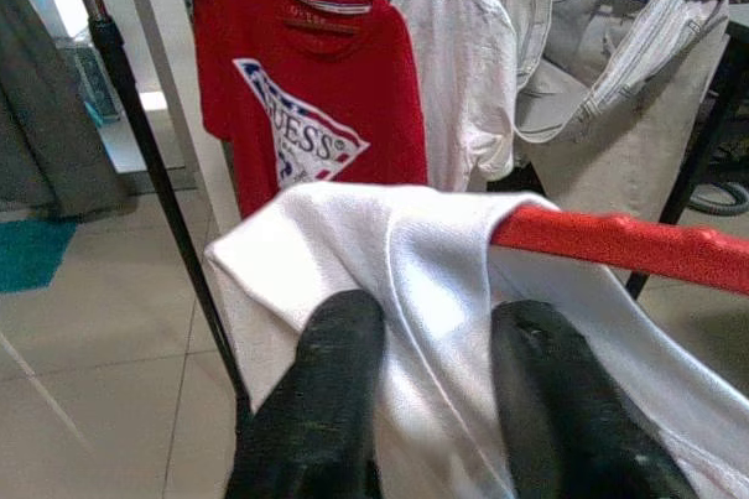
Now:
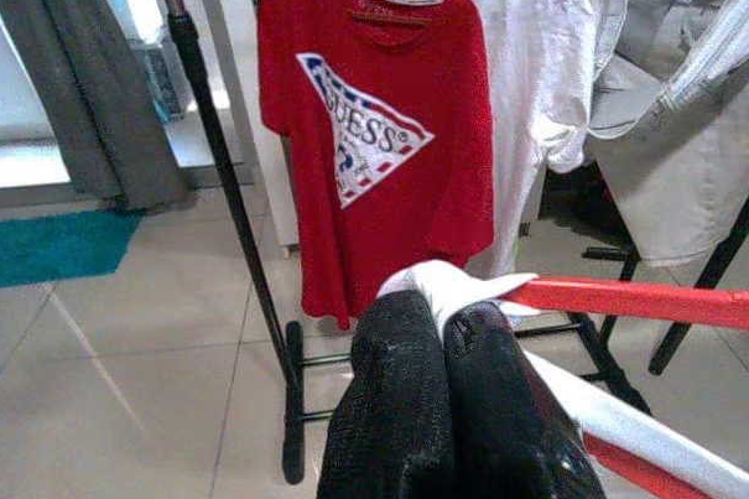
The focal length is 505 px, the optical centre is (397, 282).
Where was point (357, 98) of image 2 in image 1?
[293, 105]
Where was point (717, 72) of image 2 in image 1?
[635, 80]
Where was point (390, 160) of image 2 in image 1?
[328, 167]
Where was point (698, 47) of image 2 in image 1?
[617, 56]
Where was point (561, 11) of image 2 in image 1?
[483, 23]
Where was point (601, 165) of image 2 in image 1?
[535, 167]
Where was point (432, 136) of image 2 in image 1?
[367, 145]
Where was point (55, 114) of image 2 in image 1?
out of view
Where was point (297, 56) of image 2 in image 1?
[234, 61]
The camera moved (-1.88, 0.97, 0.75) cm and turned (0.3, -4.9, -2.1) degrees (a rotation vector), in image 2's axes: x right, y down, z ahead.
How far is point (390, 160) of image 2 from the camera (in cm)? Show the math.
Same point in image 1: (328, 167)
Lens distortion: small
With the camera's turn undone = (328, 167) rotated by (-0.3, 4.9, 2.1) degrees = (376, 169)
Disparity in x = 376 − 390 = -14 px
Pixels from centre = 376 − 397 = -21 px
Depth = (focal length × move right − pixels from centre × move ahead) ÷ disparity = (505 × (-1.88) − (-21) × 0.75) ÷ (-14) = (-949.4 − (-15.75)) ÷ (-14) = -933.65 ÷ (-14) = 66.7 cm
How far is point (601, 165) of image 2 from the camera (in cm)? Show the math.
Same point in image 1: (535, 167)
Lens distortion: small
With the camera's turn undone = (535, 167) rotated by (-0.3, 4.9, 2.1) degrees = (587, 173)
Disparity in x = 587 − 601 = -14 px
Pixels from centre = 587 − 397 = 190 px
Depth = (focal length × move right − pixels from centre × move ahead) ÷ disparity = (505 × (-1.88) − 190 × 0.75) ÷ (-14) = (-949.4 − 142.5) ÷ (-14) = -1091.9 ÷ (-14) = 78.0 cm
